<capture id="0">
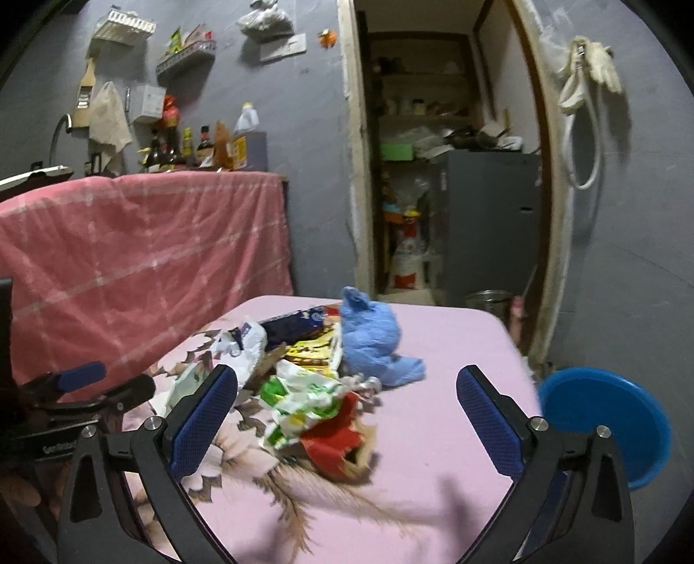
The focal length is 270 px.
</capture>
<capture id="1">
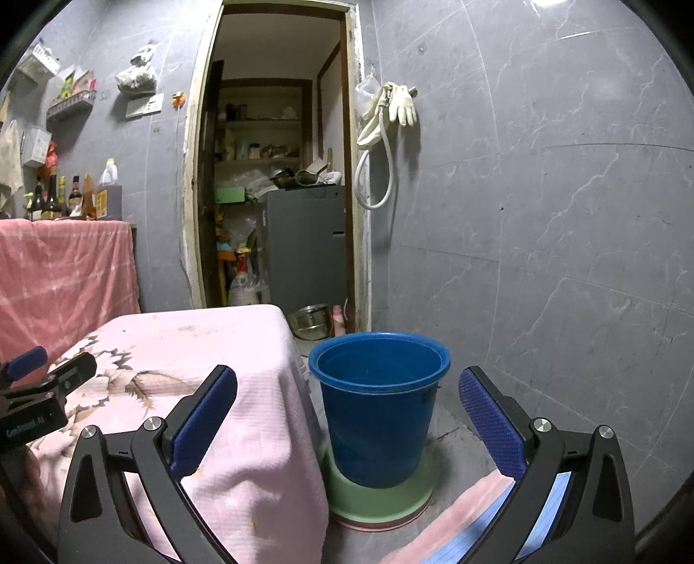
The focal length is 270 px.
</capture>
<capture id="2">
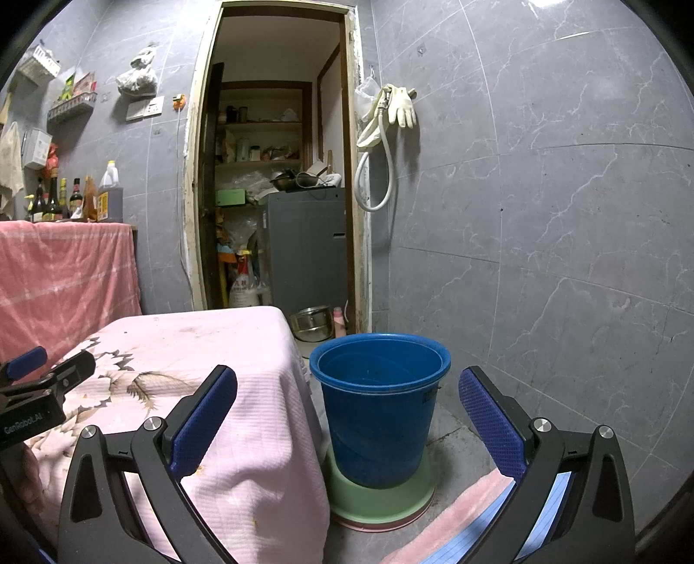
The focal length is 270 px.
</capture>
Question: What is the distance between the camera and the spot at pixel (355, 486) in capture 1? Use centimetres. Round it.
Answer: approx. 45 cm

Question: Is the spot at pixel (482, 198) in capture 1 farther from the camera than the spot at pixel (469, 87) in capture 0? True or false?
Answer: false

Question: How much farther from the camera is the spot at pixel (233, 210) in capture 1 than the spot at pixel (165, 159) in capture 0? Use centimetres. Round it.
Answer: 134 cm

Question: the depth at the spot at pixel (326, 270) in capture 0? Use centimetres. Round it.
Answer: approx. 88 cm

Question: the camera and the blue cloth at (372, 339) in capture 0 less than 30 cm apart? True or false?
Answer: true

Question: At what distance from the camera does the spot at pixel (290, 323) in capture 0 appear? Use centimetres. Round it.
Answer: approx. 30 cm

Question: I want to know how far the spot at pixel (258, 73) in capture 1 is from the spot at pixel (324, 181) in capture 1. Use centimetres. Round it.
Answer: approx. 137 cm

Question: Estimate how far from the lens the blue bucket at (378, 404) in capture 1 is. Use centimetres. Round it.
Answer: approx. 38 cm

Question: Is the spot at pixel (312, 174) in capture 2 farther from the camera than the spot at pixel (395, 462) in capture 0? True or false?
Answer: true

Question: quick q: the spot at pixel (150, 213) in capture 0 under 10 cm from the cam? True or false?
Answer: false

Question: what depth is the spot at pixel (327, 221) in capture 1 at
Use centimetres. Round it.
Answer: approx. 145 cm

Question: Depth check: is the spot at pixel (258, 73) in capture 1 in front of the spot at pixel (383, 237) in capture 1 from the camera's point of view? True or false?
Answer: false

